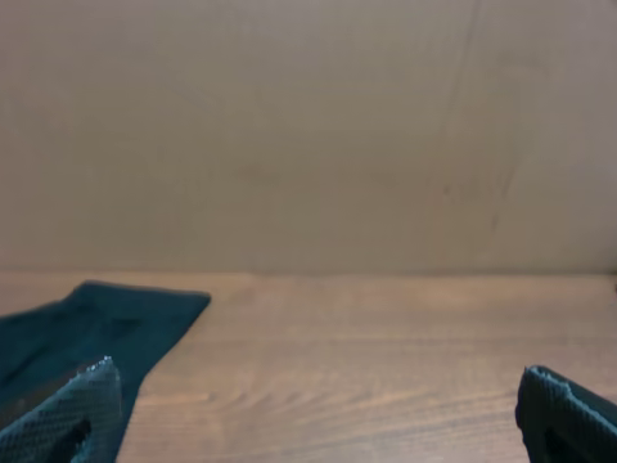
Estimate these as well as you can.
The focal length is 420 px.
**Find the distance between the point at <504, 418> and the camera. (Unit: centimeters)**
45.3

**distance from camera to the point at <589, 376>? (Unit: centimeters)**
51.1

**From the point at <318, 440>, how far is the point at <589, 376>? (Unit: centimeters)**
35.7

**Does the point at <365, 367> sit beyond the 110 cm mark from the camera?**
No

